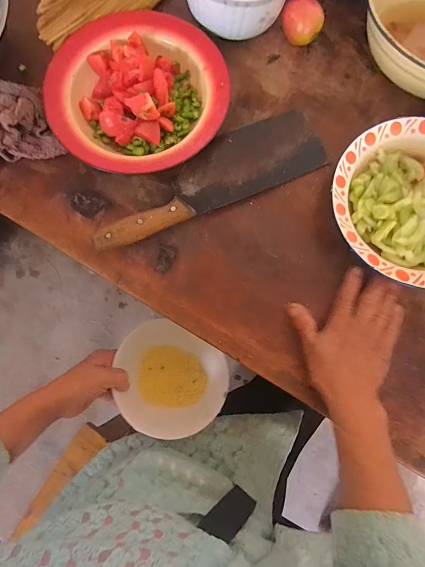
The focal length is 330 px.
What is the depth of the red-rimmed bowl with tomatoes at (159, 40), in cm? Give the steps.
Opposite edges: (42, 92), (229, 92)
Actual size ≈ 24.0 cm
Size in the image = 229 - 42 = 187 px
Depth = focal length × actual size / size in the image = 330 × 24.0 / 187 = 42.4 cm
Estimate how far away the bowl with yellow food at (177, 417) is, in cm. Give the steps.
Opposite edges: (164, 318), (164, 440)
Actual size ≈ 16.9 cm
Size in the image = 440 - 318 = 122 px
Depth = focal length × actual size / size in the image = 330 × 16.9 / 122 = 45.7 cm
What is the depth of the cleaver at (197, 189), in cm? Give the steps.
Opposite edges: (92, 240), (324, 147)
Actual size ≈ 31.5 cm
Size in the image = √((324 - 92)² + (240 - 147)²) = 250 px
Depth = focal length × actual size / size in the image = 330 × 31.5 / 250 = 41.6 cm
